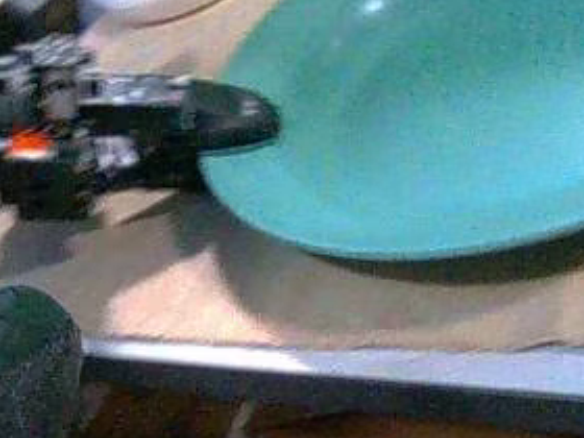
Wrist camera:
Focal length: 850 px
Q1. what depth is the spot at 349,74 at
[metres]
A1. 0.348 m

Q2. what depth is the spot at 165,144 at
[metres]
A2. 0.305 m

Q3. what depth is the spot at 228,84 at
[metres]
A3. 0.318 m

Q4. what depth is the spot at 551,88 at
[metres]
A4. 0.289 m

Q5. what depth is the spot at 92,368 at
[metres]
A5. 0.283 m

